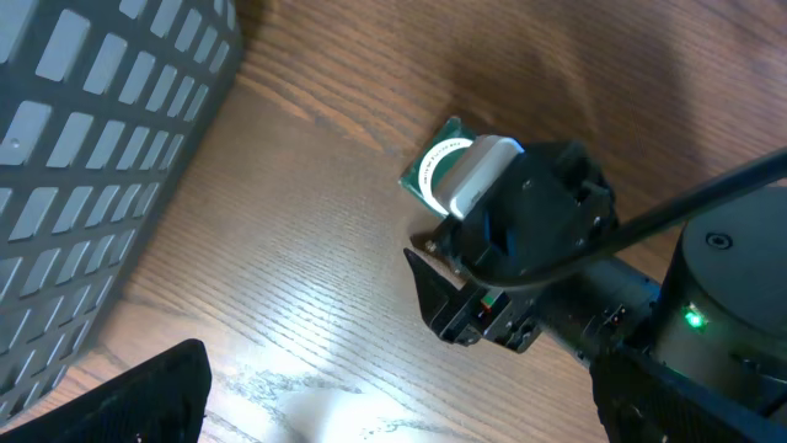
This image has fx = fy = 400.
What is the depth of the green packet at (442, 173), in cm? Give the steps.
Real size: about 6.1 cm
Endpoints: (420, 200), (474, 134)
Size in the image = sqrt((474 - 420)^2 + (200 - 134)^2) = 85 px
Distance from the camera = focal length * real size / size in the image = 400 * 6.1 / 85 = 28.7 cm
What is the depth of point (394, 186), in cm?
31.4
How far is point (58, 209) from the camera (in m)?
0.187
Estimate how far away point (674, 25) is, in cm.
30.3
